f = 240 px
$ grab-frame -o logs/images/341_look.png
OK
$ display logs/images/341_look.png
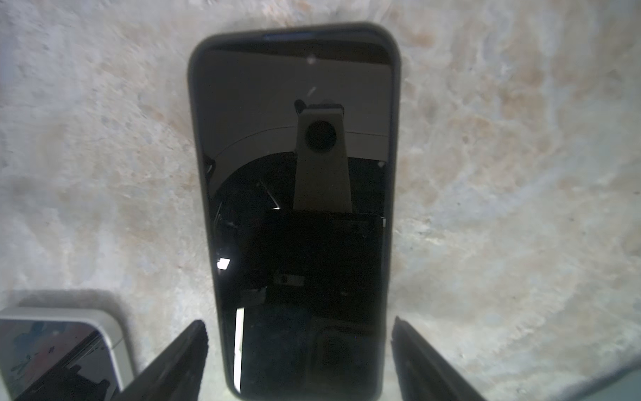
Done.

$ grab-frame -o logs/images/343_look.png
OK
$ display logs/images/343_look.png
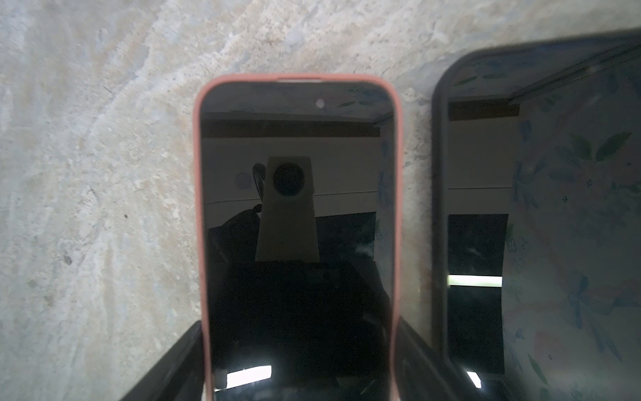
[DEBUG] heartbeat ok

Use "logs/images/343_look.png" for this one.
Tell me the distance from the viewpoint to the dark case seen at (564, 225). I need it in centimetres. 8.6
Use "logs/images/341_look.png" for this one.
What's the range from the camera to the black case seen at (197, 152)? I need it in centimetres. 9.4
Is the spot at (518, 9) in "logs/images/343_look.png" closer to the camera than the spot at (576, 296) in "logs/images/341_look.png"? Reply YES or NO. YES
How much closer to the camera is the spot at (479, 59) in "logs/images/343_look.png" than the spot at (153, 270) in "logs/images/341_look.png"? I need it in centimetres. 2.7
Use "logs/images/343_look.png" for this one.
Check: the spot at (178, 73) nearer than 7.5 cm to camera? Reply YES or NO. NO
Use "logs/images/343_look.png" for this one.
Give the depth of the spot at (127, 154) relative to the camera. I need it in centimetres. 10.9
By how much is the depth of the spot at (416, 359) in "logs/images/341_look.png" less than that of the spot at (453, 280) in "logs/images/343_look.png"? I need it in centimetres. 2.0
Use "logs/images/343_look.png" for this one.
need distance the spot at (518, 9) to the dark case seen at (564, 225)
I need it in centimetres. 7.3
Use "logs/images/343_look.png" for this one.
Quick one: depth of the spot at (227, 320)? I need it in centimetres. 8.9
